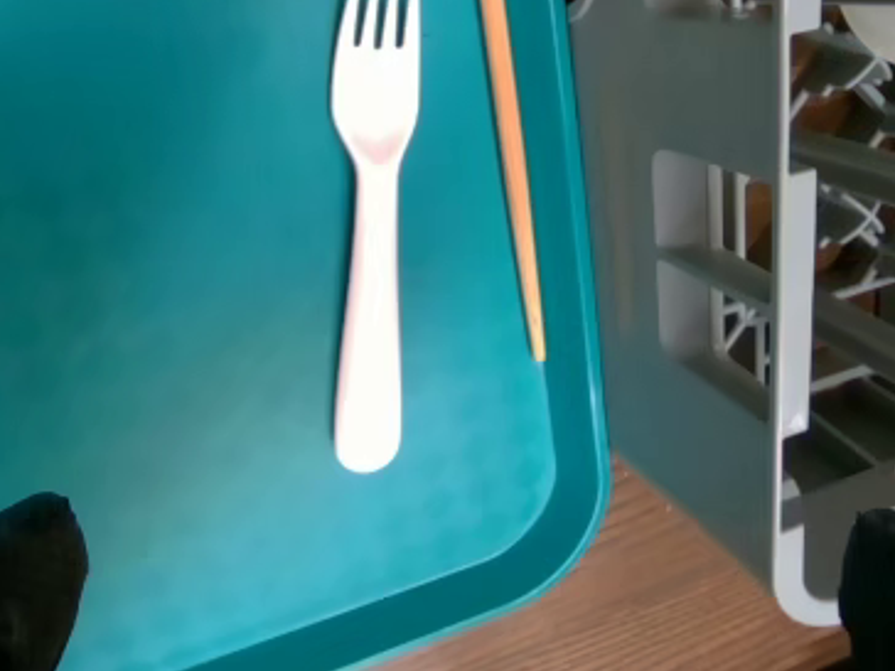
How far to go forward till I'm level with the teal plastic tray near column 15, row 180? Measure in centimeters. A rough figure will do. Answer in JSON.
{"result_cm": 13}

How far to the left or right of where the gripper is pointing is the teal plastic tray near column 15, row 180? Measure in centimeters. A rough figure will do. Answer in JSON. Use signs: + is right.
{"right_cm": -12}

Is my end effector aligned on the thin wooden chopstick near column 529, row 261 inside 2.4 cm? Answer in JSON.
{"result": false}

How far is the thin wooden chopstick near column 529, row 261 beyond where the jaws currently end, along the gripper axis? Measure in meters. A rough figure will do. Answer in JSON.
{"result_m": 0.17}

